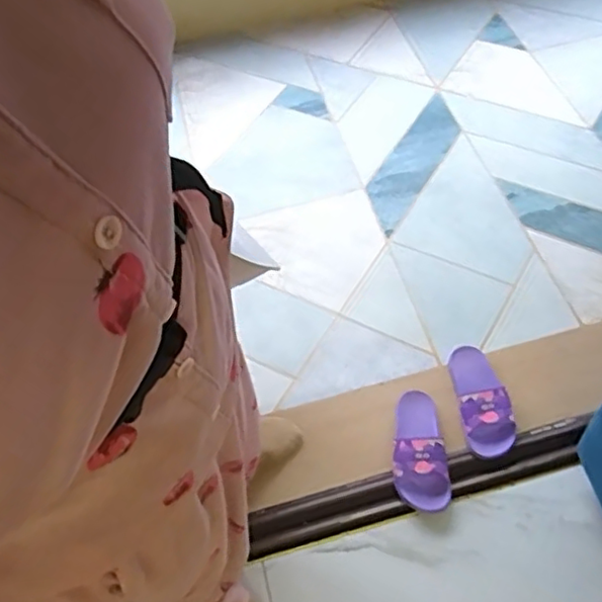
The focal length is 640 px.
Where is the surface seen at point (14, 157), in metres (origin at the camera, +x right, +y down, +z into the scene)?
(-0.088, -0.044, 0.202)

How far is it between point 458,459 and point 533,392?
218 mm

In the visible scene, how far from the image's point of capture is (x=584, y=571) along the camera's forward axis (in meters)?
1.039

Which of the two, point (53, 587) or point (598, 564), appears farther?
point (598, 564)

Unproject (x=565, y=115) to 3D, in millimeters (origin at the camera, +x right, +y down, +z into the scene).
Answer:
(763, -536, 1802)

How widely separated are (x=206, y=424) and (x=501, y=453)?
88.4 cm

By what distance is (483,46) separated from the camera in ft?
6.739

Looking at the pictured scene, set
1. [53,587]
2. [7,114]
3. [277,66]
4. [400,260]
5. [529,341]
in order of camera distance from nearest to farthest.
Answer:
1. [7,114]
2. [53,587]
3. [529,341]
4. [400,260]
5. [277,66]

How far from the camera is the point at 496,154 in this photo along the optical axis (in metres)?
1.812

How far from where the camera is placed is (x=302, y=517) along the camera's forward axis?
3.809 feet

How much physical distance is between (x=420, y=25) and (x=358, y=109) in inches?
17.26

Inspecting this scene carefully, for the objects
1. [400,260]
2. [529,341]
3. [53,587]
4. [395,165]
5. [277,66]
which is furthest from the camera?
[277,66]

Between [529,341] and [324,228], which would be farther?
[324,228]

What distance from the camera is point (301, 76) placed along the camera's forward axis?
2027 millimetres

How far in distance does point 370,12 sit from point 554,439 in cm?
165.9

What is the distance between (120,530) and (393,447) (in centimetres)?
86.5

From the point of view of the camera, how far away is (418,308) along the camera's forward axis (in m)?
1.454

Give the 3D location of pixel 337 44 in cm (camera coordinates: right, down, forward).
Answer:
(12.1, -85.0, 209.6)

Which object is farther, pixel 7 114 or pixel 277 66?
pixel 277 66

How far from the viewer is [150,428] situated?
0.370 metres

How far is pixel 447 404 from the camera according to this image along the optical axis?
127.6 cm

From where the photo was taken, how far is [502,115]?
71.88 inches

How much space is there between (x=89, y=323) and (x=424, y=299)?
1283 millimetres
